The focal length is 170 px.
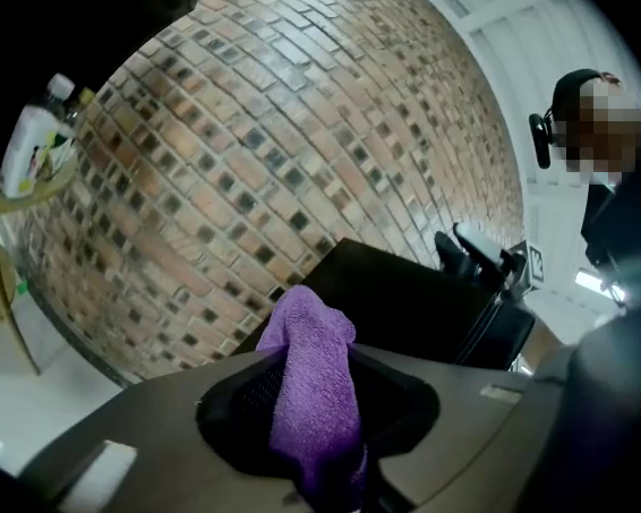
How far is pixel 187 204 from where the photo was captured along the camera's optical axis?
12.90 inches

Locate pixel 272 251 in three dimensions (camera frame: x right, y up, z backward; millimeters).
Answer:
(-122, 11, -424)

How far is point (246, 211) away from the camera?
0.378 metres

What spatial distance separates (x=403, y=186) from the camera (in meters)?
0.488

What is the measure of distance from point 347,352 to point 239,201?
0.391 meters

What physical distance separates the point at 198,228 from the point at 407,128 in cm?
67.0

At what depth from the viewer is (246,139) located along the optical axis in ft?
1.084

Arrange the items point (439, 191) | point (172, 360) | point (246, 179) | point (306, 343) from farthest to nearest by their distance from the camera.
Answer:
point (439, 191)
point (172, 360)
point (246, 179)
point (306, 343)

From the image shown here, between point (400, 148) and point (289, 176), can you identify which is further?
point (400, 148)

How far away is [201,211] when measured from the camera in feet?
1.125

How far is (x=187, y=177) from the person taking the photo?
311 millimetres

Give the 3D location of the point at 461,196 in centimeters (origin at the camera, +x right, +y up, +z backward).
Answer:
(59.9, 25.0, -59.0)

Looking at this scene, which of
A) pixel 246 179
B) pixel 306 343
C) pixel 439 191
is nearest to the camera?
pixel 306 343

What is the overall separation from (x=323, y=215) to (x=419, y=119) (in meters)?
0.486

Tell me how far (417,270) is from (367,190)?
31.2 cm

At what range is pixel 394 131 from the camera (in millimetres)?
430

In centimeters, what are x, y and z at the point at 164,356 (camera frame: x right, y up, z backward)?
(-51.5, -33.9, -39.5)

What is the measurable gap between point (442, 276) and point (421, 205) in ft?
1.461

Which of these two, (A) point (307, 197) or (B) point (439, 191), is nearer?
(A) point (307, 197)

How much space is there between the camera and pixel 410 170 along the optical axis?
0.480m

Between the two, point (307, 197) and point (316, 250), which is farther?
point (316, 250)

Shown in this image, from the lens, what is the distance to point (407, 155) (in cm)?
46.3

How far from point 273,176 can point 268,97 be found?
0.669 ft
